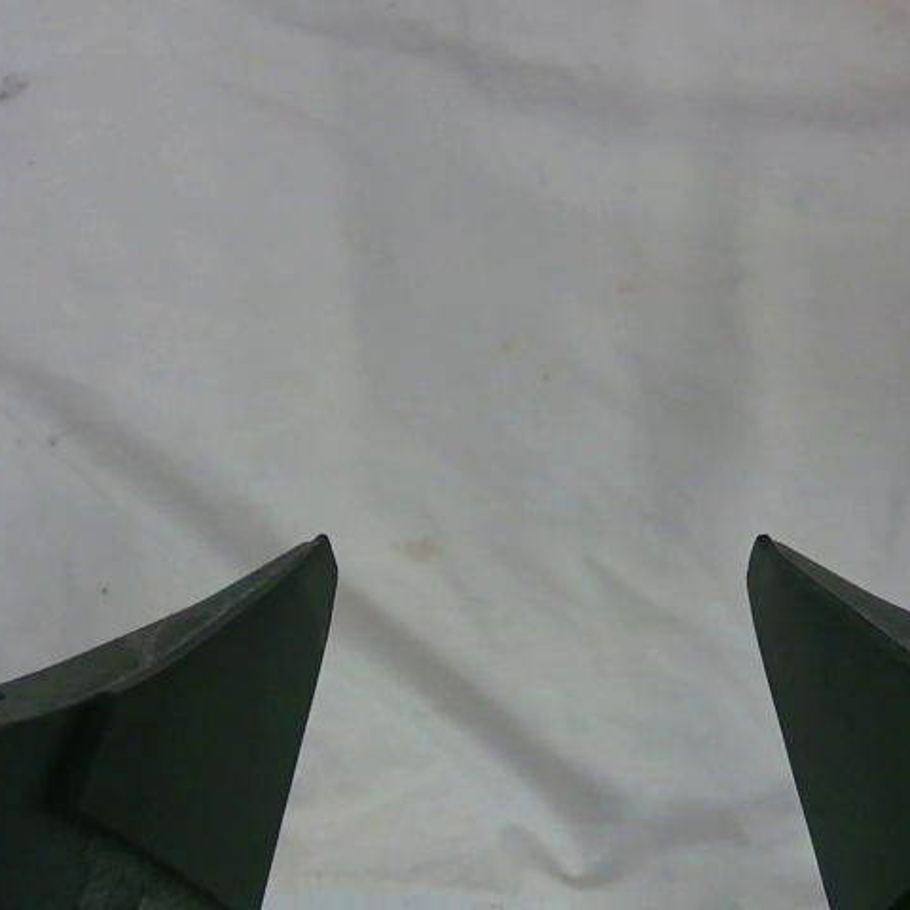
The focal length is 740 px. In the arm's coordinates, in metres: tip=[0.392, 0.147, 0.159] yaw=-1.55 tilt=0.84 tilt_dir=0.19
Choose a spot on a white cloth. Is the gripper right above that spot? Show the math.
White cloth: pixel (541, 302)
Spot straight below the gripper: (610, 495)
Offset right in the picture ≈ -0.026 m
Offset up in the picture ≈ 0.076 m
Picture right, in the arm's axes = (cos(yaw), sin(yaw)) = (cos(-1.55), sin(-1.55)) = (0.021, -1.000)
Picture up, in the arm's axes = (-sin(yaw), cos(yaw)) = (1.000, 0.021)
Move = offset right × picture right + offset up × picture up = -0.026 × (0.021, -1.000) + 0.076 × (1.000, 0.021) = (0.075, 0.028) m
New position = tip + move = (0.392, 0.147) + (0.075, 0.028) = (0.467, 0.175) m
Distance to move = √(0.075² + 0.028²) = 0.080 m
Lined up (within 0.02 m)? 0.080 ≥ 0.02, so no
